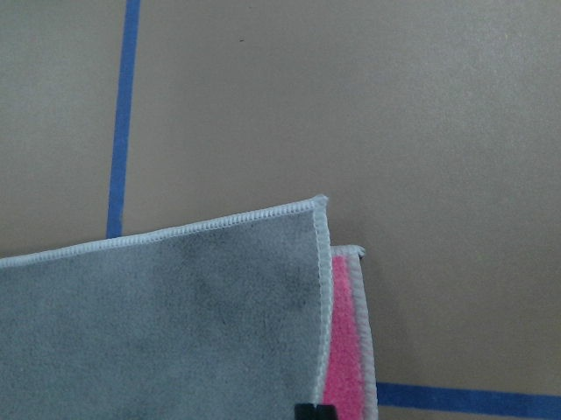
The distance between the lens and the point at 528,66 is 19.7 cm.
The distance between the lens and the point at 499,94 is 19.8 cm.
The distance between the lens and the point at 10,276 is 24.4 cm.
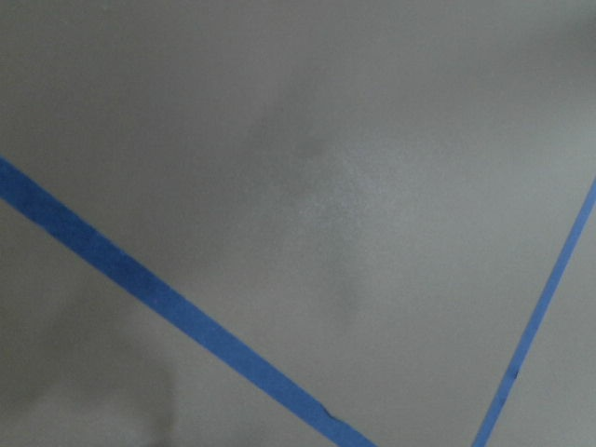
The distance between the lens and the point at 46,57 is 14.6 cm.
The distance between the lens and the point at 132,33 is 15.9 cm.
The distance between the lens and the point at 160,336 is 16.2 cm.
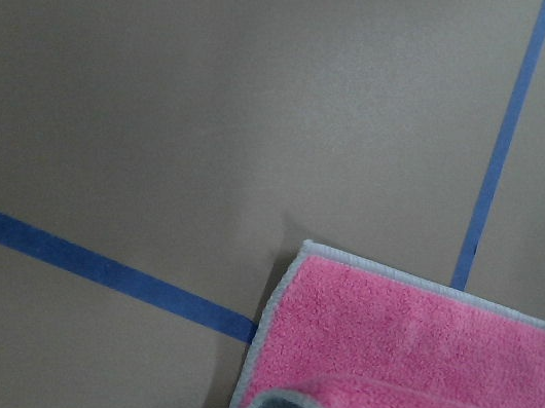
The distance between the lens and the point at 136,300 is 19.7 cm.
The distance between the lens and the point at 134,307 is 19.6 cm.
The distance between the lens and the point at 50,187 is 18.7 cm.
